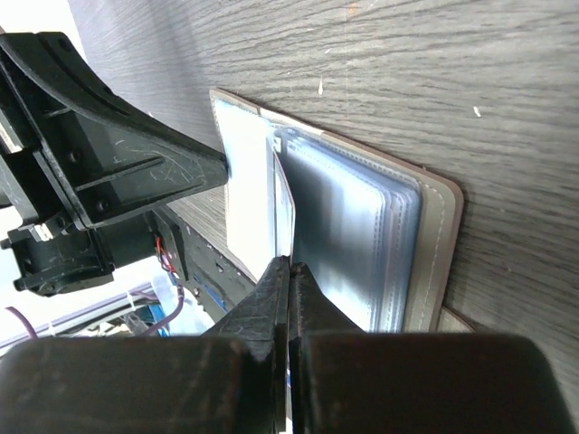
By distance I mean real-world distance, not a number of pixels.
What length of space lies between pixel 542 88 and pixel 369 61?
0.162 ft

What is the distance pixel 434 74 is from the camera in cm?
9.5

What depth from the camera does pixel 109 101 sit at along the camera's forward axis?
213 mm

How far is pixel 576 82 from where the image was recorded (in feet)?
0.23

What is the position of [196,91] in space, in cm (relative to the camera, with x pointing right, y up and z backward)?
(-5.6, 7.6, -24.0)

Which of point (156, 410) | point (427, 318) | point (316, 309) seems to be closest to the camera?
point (156, 410)

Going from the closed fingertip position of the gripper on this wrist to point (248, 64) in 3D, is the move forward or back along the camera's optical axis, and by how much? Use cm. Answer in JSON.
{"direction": "forward", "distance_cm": 2.5}

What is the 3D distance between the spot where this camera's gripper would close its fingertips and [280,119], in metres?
0.06

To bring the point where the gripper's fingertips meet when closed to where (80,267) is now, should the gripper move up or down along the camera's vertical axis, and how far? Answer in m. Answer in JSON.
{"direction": "down", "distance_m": 0.033}

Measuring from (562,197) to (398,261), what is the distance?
0.166 feet

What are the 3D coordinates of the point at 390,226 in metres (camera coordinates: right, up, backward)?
(0.030, -0.003, -0.117)

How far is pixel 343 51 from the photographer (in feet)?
0.39

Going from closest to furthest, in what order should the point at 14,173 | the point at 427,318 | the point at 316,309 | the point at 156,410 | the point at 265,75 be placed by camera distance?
the point at 156,410 < the point at 316,309 < the point at 427,318 < the point at 265,75 < the point at 14,173

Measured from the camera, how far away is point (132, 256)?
459 mm

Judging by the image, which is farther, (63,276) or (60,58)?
(63,276)

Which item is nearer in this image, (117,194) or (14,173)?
(14,173)

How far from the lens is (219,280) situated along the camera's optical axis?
0.35 meters

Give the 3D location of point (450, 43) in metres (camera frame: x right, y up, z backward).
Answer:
(0.037, 0.040, -0.089)

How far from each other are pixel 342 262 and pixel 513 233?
6.5 centimetres

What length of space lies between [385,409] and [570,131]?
2.80 inches

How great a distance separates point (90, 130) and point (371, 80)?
15.6 cm

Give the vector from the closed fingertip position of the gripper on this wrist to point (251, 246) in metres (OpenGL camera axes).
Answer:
(-0.023, 0.003, -0.080)

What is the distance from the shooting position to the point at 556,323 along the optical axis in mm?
88

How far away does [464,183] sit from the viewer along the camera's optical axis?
9.8 centimetres

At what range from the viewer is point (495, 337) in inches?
1.33

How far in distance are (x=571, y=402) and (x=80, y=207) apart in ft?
0.72
